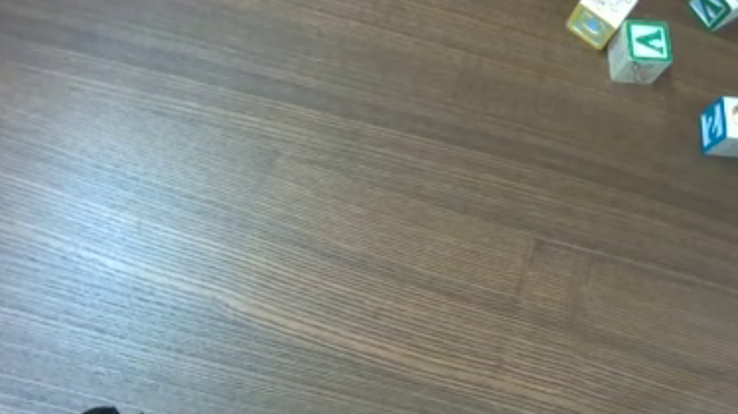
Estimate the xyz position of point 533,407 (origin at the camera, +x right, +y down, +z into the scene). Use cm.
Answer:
(9.5, 11.5, 35.7)

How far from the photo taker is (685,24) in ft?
1.444

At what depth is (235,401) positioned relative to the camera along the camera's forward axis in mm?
355

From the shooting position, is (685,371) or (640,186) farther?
(640,186)

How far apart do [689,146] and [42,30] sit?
0.421 meters

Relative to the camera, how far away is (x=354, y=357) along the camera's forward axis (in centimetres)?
36.4

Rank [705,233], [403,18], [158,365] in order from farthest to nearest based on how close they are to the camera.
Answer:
[403,18], [705,233], [158,365]

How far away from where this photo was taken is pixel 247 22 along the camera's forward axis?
1.401 feet

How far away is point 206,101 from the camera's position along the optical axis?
1.342 feet

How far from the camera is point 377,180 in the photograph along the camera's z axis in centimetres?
39.7

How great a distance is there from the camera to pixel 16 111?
40.3cm

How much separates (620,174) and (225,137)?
0.250m

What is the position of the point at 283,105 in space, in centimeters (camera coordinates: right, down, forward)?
(-5.2, -6.3, 41.0)

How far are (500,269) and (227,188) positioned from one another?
0.169 meters

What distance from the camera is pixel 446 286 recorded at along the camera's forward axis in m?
0.377

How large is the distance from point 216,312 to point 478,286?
15.1cm

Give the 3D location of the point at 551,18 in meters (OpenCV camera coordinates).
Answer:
(0.128, -0.132, 0.437)

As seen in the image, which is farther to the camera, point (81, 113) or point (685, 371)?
point (81, 113)

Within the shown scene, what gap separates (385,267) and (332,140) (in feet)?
0.282

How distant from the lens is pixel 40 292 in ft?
1.214

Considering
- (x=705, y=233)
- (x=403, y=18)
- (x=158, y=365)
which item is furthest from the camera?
(x=403, y=18)

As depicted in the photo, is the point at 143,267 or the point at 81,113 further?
the point at 81,113

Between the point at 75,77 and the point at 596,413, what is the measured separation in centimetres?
37.0
